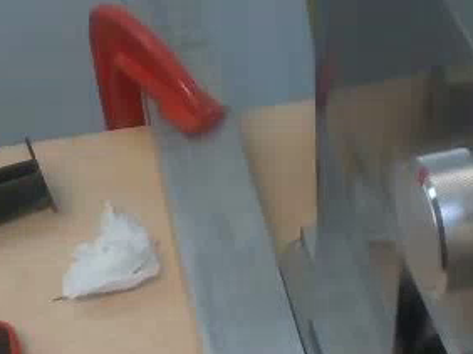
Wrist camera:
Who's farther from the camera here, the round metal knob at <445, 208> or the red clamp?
red clamp
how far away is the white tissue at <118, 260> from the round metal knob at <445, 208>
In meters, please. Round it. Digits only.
0.38
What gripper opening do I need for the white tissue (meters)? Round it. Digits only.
0.04
